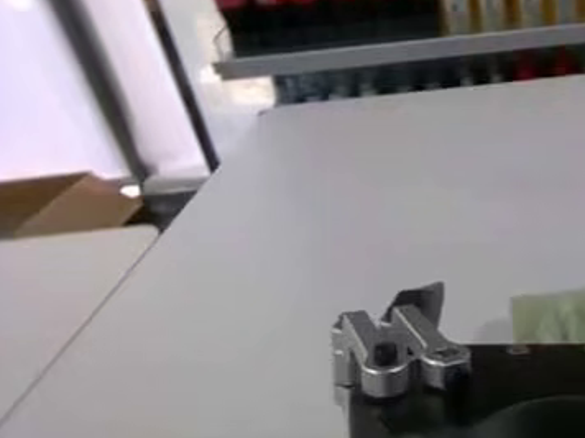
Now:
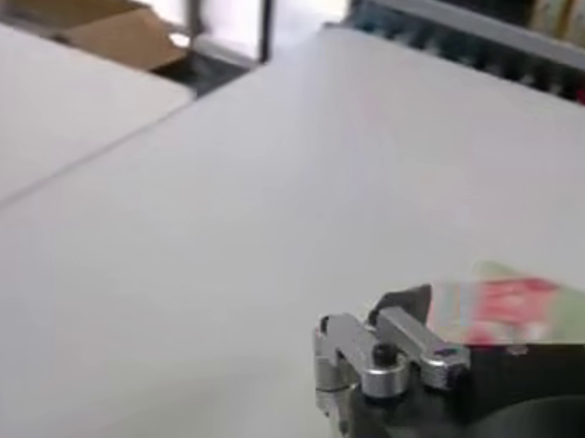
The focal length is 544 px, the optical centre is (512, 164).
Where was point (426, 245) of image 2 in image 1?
[437, 267]
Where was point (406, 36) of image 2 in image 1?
[340, 91]
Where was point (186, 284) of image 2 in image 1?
[238, 398]
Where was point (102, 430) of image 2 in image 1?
out of view
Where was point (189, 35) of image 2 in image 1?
[137, 182]
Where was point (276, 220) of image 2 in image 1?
[294, 306]
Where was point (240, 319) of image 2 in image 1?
[300, 405]
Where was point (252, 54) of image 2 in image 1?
[205, 173]
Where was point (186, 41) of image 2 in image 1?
[137, 189]
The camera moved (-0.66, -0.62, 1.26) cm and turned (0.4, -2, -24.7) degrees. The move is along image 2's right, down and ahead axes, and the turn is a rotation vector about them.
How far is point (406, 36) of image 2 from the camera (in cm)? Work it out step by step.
In image 1: (340, 91)
Lens distortion: small
Without the rotation = (340, 91) rotated by (-0.4, 2, 24.7) degrees = (405, 35)
Shift in x = 405 - 406 = -1 px, too small to triangulate
Estimated depth ≈ 121.7 cm
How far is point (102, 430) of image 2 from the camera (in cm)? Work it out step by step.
In image 1: out of view, so can't triangulate
Estimated depth ≈ 21.3 cm
